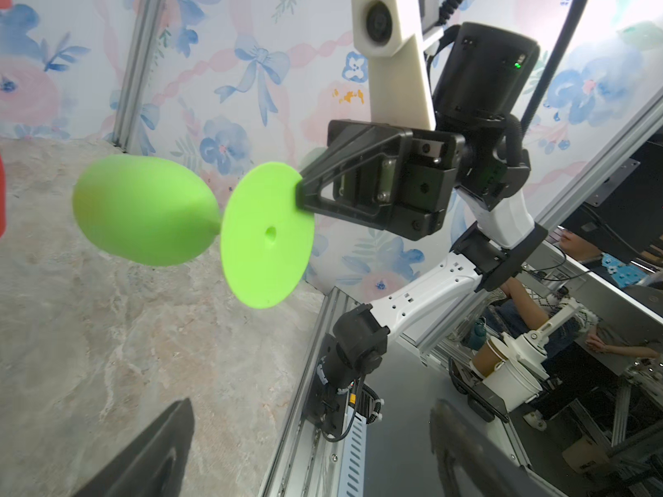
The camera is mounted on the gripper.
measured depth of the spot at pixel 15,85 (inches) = 20
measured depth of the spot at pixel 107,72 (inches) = 25
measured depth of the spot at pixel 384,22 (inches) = 7
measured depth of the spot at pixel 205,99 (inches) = 28
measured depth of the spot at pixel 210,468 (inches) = 12
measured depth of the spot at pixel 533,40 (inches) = 8
